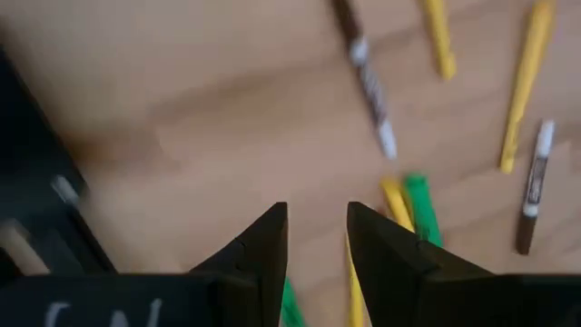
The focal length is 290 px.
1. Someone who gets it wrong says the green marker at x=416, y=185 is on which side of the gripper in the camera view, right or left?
Left.
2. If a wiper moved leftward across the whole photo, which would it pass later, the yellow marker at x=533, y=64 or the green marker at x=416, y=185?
The green marker.
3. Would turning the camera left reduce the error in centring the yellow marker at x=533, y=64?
No.
